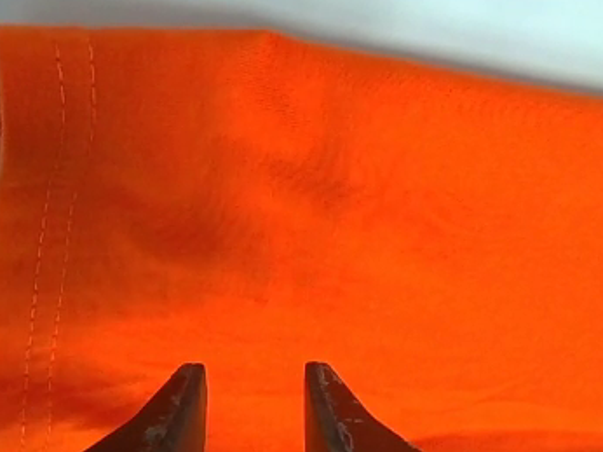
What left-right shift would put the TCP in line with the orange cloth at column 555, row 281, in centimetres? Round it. Right by 8 centimetres.
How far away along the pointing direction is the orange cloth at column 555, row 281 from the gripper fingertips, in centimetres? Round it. 3 centimetres.
